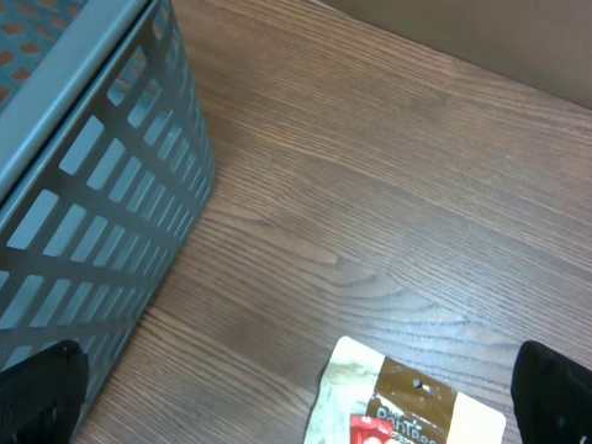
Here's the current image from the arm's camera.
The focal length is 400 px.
Input: Along the tool's up/down axis, how far is the snack bag at pixel [371, 387] from the gripper's pointing line in metres?
Output: down: 0.21m
Input: What is the depth gap between the gripper fingertips and the snack bag at pixel [371, 387], along the approach direction only in metres?
Output: 0.18m
Input: Looking at this photo, what's the depth of the grey slatted basket at pixel [51, 227] in metres?
Output: 0.18m
